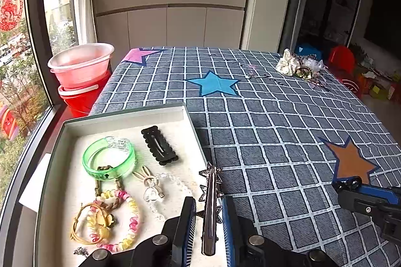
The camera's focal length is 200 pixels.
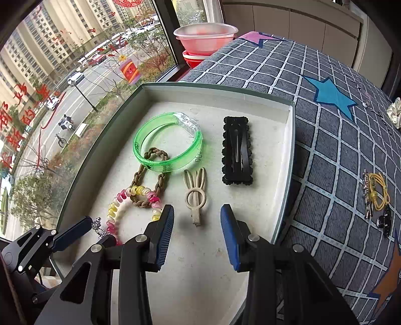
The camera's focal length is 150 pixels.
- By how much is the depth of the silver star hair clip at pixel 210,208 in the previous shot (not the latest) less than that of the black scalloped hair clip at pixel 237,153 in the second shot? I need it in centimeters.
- 2.2 centimeters
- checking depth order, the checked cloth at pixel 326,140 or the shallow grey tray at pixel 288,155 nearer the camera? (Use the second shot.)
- The shallow grey tray
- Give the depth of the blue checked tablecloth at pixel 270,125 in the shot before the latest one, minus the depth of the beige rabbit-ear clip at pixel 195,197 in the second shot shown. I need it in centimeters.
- 20.6 centimeters
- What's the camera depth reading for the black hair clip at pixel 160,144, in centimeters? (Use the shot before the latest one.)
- About 27.3 centimeters
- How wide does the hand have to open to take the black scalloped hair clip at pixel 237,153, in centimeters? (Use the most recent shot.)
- About 2.9 centimeters
